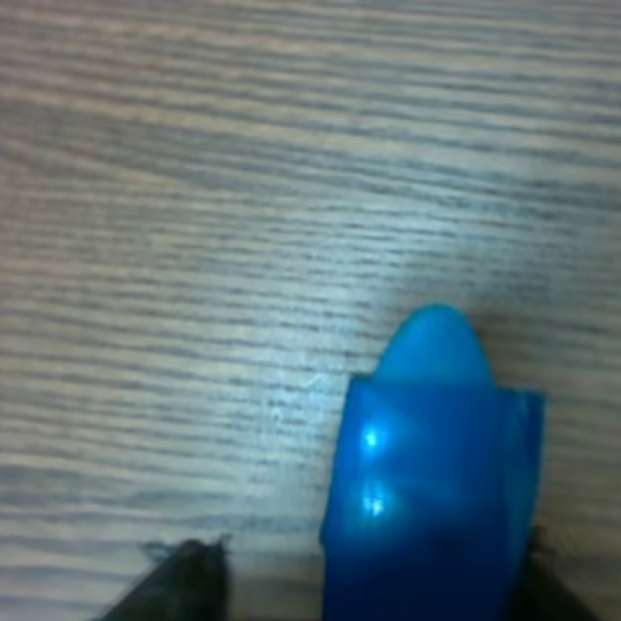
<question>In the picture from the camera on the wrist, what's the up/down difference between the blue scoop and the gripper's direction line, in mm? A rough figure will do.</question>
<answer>up 26 mm</answer>
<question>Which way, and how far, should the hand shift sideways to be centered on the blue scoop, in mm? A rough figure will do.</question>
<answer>right 8 mm</answer>
